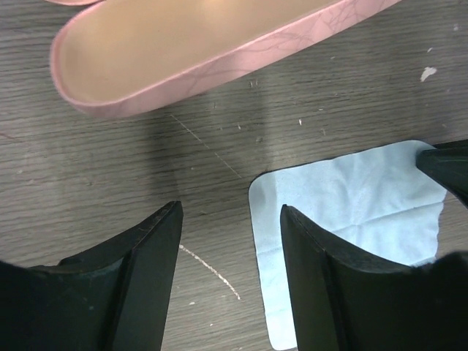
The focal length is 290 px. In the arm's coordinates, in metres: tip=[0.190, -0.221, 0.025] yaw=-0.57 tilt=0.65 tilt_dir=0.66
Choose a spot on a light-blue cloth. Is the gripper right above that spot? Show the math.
Light-blue cloth: at (369, 197)
Spot straight below the gripper: (224, 200)
Error right in the image ≈ 0.095 m
Error up in the image ≈ -0.005 m
Image right, in the arm's axes = (cos(yaw), sin(yaw)) = (cos(-0.57), sin(-0.57)) = (0.842, -0.540)
Image up, in the arm's axes = (-sin(yaw), cos(yaw)) = (0.540, 0.842)
Move = error right × image right + error up × image up = 0.095 × (0.842, -0.540) + (-0.005) × (0.540, 0.842) = (0.077, -0.056) m
Target = tip + move = (0.190, -0.221) + (0.077, -0.056) = (0.267, -0.277) m
Distance to move = √(0.077² + (-0.056)²) = 0.095 m
Lined up (within 0.02 m)? 0.095 ≥ 0.02, so no
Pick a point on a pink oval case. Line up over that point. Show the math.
Pink oval case: at (127, 58)
Spot straight below the gripper: (224, 200)
Error right in the image ≈ -0.044 m
Error up in the image ≈ 0.070 m
Image right, in the arm's axes = (cos(yaw), sin(yaw)) = (cos(-0.57), sin(-0.57)) = (0.842, -0.540)
Image up, in the arm's axes = (-sin(yaw), cos(yaw)) = (0.540, 0.842)
Move = error right × image right + error up × image up = -0.044 × (0.842, -0.540) + 0.070 × (0.540, 0.842) = (0.001, 0.083) m
Target = tip + move = (0.190, -0.221) + (0.001, 0.083) = (0.191, -0.138) m
Distance to move = √(0.001² + 0.083²) = 0.083 m
Lined up to begin with (within 0.02 m)? 0.083 ≥ 0.02, so no
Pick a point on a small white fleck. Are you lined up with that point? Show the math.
Small white fleck: at (429, 71)
Spot straight below the gripper: (224, 200)
Error right in the image ≈ 0.121 m
Error up in the image ≈ 0.073 m
Image right, in the arm's axes = (cos(yaw), sin(yaw)) = (cos(-0.57), sin(-0.57)) = (0.842, -0.540)
Image up, in the arm's axes = (-sin(yaw), cos(yaw)) = (0.540, 0.842)
Move = error right × image right + error up × image up = 0.121 × (0.842, -0.540) + 0.073 × (0.540, 0.842) = (0.141, -0.004) m
Target = tip + move = (0.190, -0.221) + (0.141, -0.004) = (0.331, -0.225) m
Distance to move = √(0.141² + (-0.004)²) = 0.141 m
Lined up (within 0.02 m)? 0.141 ≥ 0.02, so no
